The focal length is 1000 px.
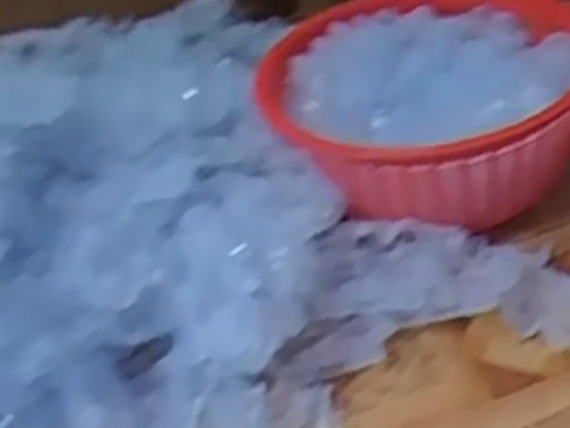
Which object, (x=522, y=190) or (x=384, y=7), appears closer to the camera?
(x=522, y=190)

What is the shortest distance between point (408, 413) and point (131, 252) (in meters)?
0.15

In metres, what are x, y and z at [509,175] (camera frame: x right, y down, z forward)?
(0.117, -0.020, 0.513)

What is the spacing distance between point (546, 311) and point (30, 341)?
0.23 metres

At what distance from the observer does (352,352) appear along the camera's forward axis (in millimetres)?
478

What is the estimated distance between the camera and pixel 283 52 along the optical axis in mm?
605

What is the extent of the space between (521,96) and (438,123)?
0.161 feet

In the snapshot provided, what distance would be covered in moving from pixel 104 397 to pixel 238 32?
0.33 metres

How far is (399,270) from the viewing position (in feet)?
1.63

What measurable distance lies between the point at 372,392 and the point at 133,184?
0.524 feet

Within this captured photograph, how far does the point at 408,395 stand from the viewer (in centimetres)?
45.3

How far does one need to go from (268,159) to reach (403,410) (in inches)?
6.74

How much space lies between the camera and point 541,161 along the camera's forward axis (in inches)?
19.96

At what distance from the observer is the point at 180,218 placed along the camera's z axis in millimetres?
510

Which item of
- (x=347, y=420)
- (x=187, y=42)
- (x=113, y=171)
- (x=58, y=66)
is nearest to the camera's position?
(x=347, y=420)

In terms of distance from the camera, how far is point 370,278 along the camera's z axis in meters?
0.49

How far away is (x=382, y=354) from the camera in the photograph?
479 millimetres

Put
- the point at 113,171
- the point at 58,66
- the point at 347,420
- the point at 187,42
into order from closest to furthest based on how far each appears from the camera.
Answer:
the point at 347,420 → the point at 113,171 → the point at 58,66 → the point at 187,42

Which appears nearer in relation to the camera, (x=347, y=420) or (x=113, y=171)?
(x=347, y=420)

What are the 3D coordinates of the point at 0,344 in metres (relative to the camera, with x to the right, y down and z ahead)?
(-0.112, 0.052, 0.419)

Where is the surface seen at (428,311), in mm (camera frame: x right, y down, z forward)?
(69, 47, 479)

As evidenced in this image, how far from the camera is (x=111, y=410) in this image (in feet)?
1.42

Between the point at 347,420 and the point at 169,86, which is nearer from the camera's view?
the point at 347,420
